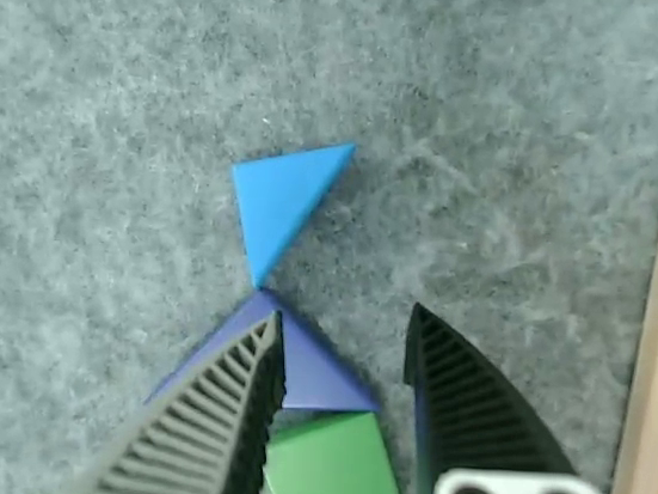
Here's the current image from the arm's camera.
Prompt: Distance between the surface at [270, 111] and the surface at [534, 208] please
Response: From the surface at [270, 111] to the surface at [534, 208] it is 7.9 centimeters.

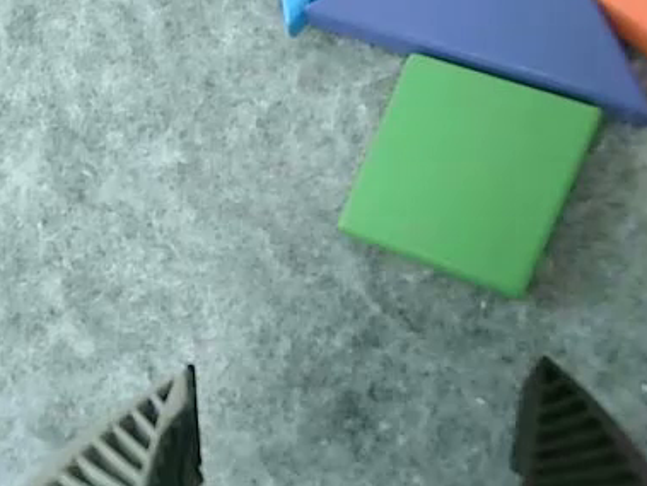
Prompt: Distance between the surface at [630, 191] and the surface at [460, 87] please
Response: From the surface at [630, 191] to the surface at [460, 87] it is 3.4 centimeters.

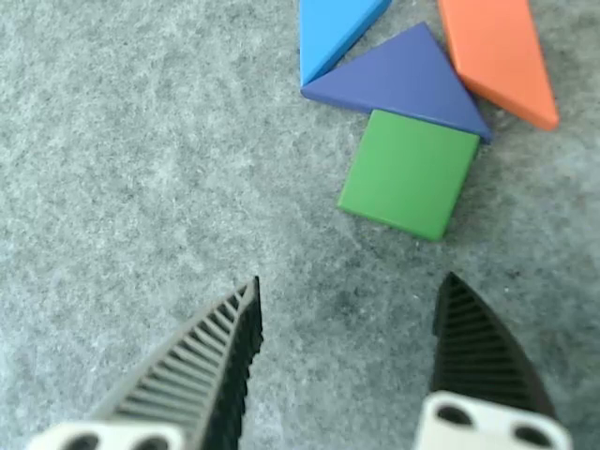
Prompt: Distance between the surface at [324, 281] and the surface at [162, 308] please
Response: From the surface at [324, 281] to the surface at [162, 308] it is 5.9 centimeters.

